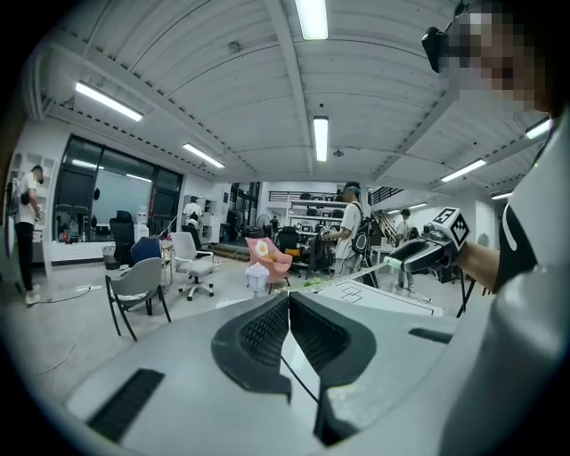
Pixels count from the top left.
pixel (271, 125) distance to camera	2.1 meters.
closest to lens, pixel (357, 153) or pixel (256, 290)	Pixel (256, 290).
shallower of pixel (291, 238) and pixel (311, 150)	Pixel (311, 150).
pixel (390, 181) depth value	3.4 meters.
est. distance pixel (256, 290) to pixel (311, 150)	3.0 meters.
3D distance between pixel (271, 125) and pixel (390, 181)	3.8 meters.
